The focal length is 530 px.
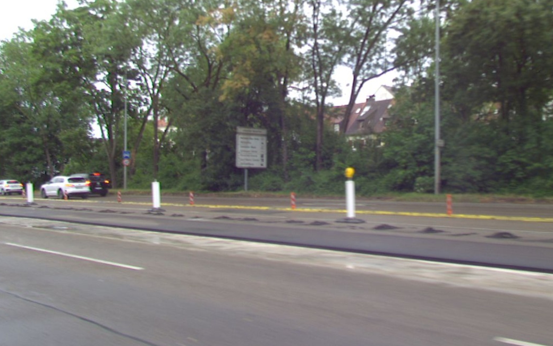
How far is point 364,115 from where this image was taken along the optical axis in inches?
3120

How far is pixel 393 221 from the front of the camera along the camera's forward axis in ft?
55.4

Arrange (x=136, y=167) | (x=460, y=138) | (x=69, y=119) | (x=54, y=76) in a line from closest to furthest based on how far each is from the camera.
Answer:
(x=460, y=138)
(x=54, y=76)
(x=136, y=167)
(x=69, y=119)

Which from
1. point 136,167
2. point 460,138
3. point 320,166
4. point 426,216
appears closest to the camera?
point 426,216

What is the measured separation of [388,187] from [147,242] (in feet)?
56.3

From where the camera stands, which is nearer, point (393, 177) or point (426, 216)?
point (426, 216)

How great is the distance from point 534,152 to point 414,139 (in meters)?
6.88

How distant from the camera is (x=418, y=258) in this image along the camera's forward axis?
962 cm

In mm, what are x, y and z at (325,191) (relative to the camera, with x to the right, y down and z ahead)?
(2924, 1066, 31198)

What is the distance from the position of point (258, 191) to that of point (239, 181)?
2.06m

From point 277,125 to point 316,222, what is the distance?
18793 millimetres

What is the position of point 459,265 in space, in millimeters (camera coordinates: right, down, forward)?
(3150, 1548, 8945)

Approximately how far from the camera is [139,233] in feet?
53.4

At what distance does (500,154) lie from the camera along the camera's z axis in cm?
2492

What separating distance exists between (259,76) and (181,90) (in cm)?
817

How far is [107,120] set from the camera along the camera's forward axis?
4791cm

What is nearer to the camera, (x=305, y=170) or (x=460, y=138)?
(x=460, y=138)

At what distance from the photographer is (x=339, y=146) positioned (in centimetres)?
3255

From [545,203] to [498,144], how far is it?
3.59m

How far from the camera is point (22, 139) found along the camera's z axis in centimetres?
5948

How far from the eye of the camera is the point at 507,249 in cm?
1008

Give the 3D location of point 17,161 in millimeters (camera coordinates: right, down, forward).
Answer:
(-27535, -1173, 58458)

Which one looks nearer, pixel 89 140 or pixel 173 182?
pixel 173 182
